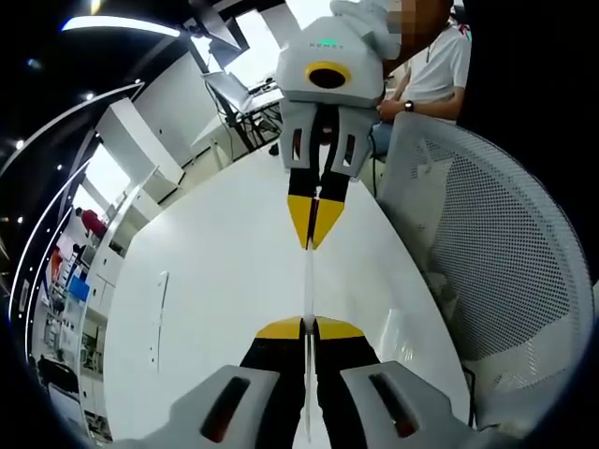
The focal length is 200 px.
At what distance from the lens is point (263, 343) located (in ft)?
0.253

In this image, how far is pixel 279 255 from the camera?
362mm

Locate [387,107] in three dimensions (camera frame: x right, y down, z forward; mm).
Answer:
(359, -512, 696)

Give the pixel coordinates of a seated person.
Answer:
(435, 71)

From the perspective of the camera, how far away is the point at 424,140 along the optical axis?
224 mm

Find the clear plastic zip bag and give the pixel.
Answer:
(309, 280)

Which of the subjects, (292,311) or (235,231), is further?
(235,231)

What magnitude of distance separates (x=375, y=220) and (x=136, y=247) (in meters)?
1.128

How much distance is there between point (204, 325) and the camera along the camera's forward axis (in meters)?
0.322

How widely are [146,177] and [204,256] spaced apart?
4264 mm

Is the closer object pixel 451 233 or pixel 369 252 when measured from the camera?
pixel 451 233

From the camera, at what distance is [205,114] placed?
367.0 cm

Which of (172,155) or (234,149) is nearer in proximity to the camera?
(234,149)

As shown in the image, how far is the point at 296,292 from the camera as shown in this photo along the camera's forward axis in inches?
11.89

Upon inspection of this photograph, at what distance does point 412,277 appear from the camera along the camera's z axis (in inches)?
9.51

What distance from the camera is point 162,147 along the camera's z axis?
3435 millimetres

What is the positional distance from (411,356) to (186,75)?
5.255 metres

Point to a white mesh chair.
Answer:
(486,253)

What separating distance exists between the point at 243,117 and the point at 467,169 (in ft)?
2.504

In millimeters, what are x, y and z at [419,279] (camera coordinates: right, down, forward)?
(159, 75, 235)
